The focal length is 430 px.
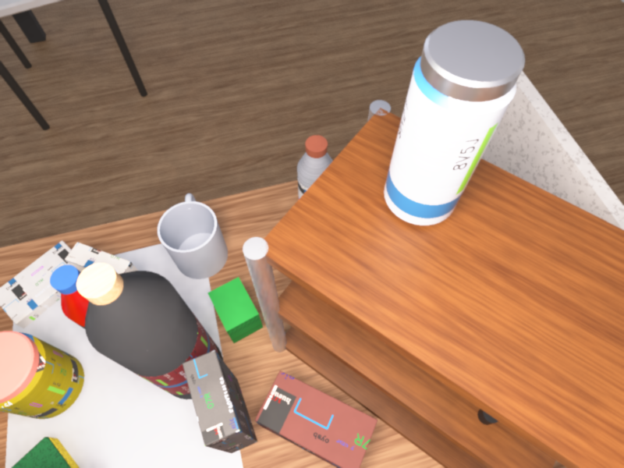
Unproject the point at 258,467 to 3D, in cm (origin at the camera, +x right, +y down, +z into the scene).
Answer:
(-6.8, 29.8, 55.4)

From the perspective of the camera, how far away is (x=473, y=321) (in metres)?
0.331

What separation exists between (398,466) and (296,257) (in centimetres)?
36.1

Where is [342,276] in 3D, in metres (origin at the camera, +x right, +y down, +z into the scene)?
(0.024, 0.034, 0.350)

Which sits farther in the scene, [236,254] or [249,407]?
[236,254]

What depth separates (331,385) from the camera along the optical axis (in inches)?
23.72

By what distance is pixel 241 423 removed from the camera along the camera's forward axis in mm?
462

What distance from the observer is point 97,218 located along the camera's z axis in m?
1.445

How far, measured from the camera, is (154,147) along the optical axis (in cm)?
159.5

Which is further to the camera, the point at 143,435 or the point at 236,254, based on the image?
the point at 236,254

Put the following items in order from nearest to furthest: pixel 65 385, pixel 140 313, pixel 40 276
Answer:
pixel 140 313, pixel 65 385, pixel 40 276

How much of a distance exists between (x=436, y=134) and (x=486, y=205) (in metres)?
0.136

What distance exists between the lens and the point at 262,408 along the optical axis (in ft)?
1.706

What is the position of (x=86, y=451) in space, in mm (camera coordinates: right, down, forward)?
(-292, 282, 563)

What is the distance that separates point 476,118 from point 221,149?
1419 millimetres

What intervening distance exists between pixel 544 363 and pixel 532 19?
6.941ft

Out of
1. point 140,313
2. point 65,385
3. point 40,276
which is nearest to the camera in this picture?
point 140,313

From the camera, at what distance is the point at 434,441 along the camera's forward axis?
55.3 cm

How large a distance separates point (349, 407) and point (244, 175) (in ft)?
3.705

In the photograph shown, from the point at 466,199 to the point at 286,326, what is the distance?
1.162 ft

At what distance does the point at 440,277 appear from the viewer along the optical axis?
34.9cm

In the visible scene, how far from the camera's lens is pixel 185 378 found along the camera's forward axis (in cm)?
50.2

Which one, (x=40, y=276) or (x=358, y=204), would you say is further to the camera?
(x=40, y=276)
